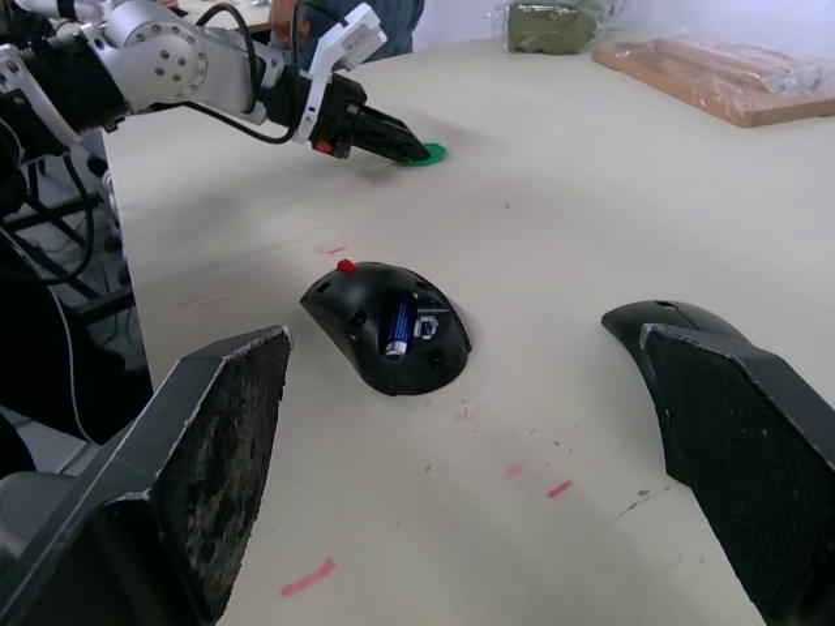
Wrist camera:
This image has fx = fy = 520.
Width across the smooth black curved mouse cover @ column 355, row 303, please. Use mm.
~59 mm

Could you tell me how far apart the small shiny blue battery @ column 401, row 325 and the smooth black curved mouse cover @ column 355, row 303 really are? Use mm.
~28 mm

